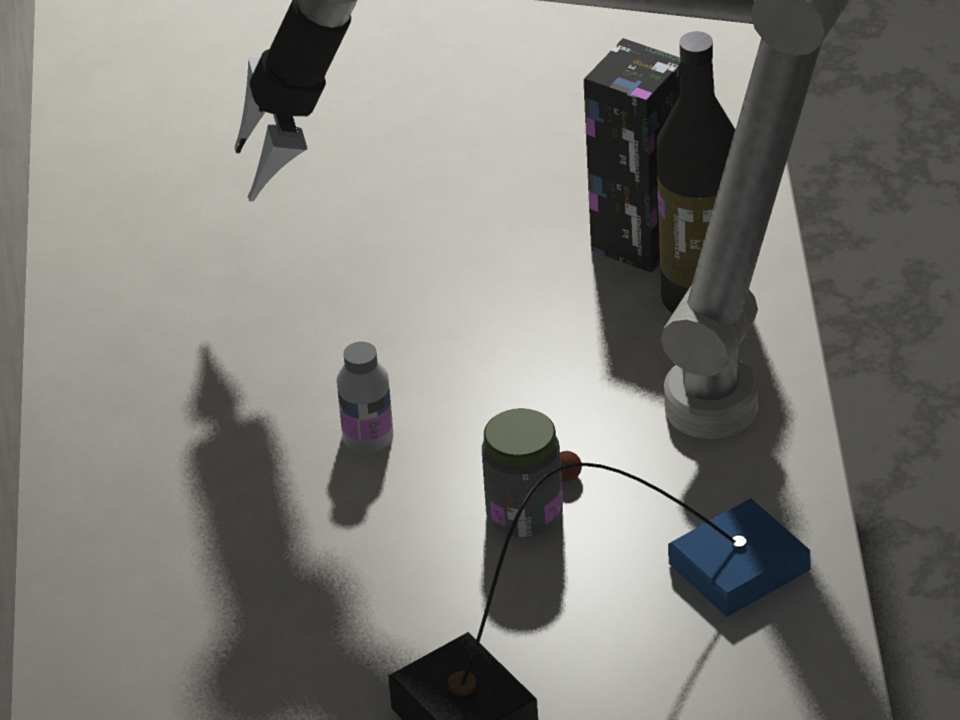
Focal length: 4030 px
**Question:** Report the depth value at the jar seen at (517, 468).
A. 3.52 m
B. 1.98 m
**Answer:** A

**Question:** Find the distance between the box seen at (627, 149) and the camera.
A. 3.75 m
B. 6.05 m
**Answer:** A

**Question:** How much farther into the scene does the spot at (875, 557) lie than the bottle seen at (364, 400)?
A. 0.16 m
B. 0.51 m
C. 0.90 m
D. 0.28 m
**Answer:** C

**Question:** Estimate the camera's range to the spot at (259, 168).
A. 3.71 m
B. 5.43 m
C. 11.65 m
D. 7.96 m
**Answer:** A

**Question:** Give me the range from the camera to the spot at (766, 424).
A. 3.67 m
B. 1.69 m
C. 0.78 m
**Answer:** A

